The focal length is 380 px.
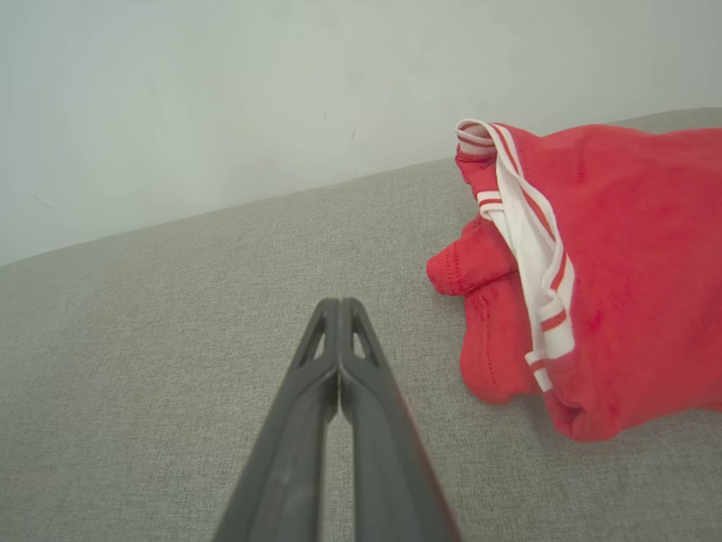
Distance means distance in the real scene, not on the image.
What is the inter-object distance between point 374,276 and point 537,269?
4.91 inches

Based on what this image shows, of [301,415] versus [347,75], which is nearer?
[301,415]

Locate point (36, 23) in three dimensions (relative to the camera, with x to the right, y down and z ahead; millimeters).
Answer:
(-424, -323, 463)

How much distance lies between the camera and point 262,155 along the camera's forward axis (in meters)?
0.57

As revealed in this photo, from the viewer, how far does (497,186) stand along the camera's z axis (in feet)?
0.66

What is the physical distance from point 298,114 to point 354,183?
0.603 feet

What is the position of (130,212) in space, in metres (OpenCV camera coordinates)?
(-0.395, -0.100, 0.639)

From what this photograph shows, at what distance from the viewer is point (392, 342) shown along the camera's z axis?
0.22 metres

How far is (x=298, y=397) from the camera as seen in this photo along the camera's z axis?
0.07m

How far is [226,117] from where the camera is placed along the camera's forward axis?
53.3 centimetres

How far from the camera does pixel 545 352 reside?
144 mm

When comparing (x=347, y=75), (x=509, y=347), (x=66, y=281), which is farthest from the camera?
(x=347, y=75)

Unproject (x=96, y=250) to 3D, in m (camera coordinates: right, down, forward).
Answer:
(-0.311, -0.024, 0.437)

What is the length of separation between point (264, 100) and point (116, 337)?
0.37 m

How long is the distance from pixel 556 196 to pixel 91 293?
39.3cm

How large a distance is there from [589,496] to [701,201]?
0.444ft

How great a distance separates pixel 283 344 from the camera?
0.793 feet

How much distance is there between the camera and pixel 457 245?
0.21 metres

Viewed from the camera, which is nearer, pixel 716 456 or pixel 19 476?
pixel 716 456

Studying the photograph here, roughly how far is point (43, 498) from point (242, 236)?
0.782 ft

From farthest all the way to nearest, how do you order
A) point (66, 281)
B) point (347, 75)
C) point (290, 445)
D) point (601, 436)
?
point (347, 75)
point (66, 281)
point (601, 436)
point (290, 445)

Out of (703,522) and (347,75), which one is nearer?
(703,522)

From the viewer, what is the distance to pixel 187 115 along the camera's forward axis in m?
0.53
